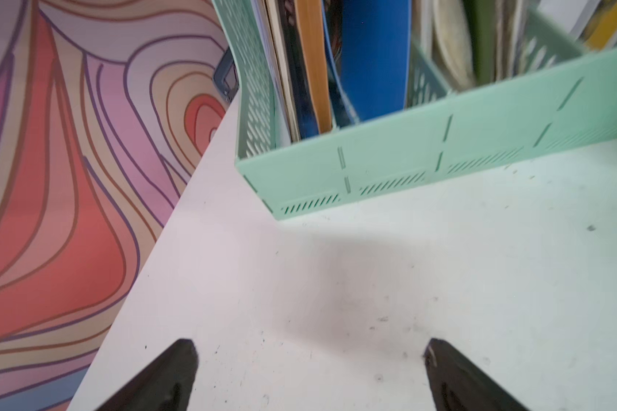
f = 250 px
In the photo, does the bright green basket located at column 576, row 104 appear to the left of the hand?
no
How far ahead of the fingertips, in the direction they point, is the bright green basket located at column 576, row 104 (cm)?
12.8 cm
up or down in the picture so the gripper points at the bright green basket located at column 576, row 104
up
